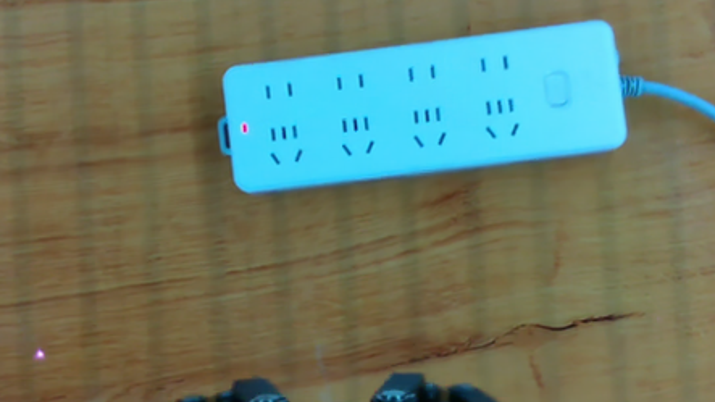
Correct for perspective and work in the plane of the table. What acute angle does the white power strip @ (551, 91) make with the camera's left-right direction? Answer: around 7 deg
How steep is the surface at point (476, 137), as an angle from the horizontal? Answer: around 0 deg
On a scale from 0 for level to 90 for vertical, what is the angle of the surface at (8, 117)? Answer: around 0 deg
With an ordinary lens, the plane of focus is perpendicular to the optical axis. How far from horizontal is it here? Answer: around 3 deg
